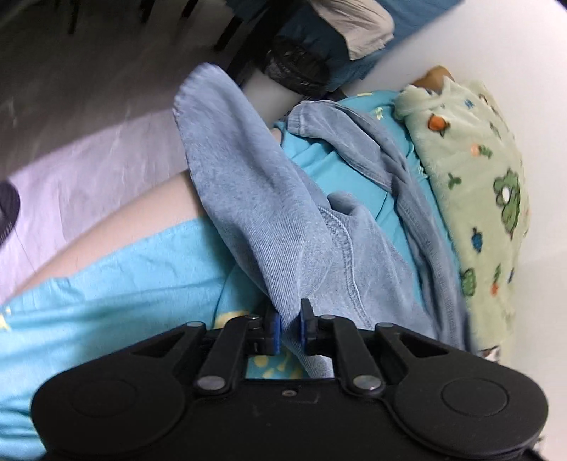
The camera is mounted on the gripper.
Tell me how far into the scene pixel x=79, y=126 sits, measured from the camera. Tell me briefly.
Maybe 45.6 centimetres.
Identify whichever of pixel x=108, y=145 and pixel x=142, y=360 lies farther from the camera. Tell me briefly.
It's pixel x=108, y=145.
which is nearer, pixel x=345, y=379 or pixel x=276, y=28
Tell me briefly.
It's pixel x=345, y=379.
